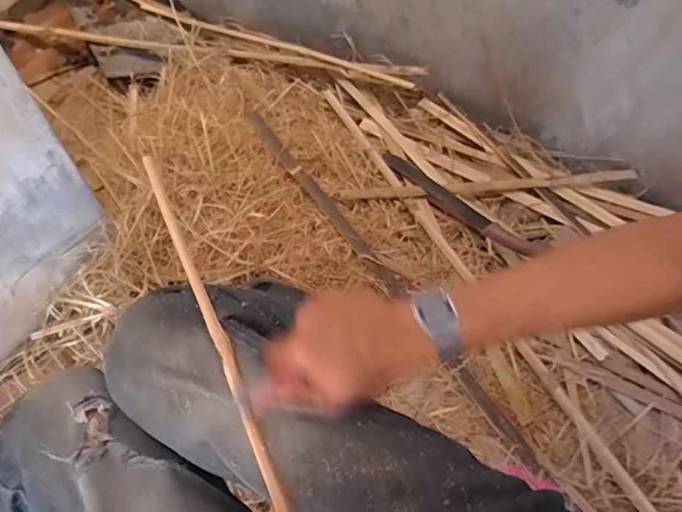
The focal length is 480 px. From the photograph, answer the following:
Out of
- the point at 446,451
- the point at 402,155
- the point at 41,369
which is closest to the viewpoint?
the point at 446,451

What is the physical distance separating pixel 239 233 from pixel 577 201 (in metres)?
0.723

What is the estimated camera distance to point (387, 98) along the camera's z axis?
1.161 meters

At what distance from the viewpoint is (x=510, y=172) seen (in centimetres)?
108.4

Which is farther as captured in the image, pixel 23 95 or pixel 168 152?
pixel 168 152

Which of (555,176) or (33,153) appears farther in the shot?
(555,176)

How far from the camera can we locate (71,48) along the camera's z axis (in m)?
1.244

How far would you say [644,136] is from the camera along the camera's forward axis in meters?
1.023

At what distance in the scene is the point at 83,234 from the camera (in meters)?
0.853

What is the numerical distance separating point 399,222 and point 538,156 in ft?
1.282

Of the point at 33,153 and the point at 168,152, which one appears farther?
the point at 168,152

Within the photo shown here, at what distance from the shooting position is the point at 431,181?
1.032m

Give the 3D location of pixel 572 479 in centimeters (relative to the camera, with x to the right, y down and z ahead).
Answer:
(38.8, 37.7, 83.9)

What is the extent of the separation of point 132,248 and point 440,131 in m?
0.714

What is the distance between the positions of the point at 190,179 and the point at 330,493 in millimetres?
728

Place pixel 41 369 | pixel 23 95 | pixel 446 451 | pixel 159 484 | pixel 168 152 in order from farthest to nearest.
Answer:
pixel 168 152, pixel 41 369, pixel 23 95, pixel 446 451, pixel 159 484

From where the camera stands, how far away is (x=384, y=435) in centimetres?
42.4

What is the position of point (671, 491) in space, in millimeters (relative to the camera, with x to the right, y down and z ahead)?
(559, 400, 853)

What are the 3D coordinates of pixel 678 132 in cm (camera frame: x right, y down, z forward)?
(65.4, -24.0, 97.6)

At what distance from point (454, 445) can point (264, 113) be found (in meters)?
0.826

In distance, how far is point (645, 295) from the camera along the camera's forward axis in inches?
14.70

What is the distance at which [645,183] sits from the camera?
1120mm

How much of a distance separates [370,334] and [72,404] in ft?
0.858
